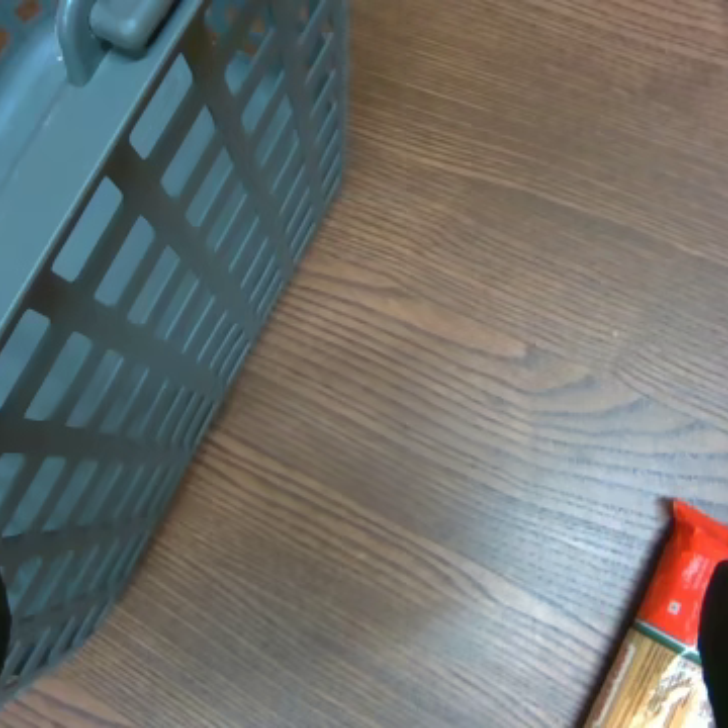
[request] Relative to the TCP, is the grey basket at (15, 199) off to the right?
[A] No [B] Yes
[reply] A
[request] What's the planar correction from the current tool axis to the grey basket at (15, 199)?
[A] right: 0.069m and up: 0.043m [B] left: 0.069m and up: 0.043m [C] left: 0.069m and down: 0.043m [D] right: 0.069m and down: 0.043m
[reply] B
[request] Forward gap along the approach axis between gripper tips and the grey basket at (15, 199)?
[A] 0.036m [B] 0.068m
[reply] B
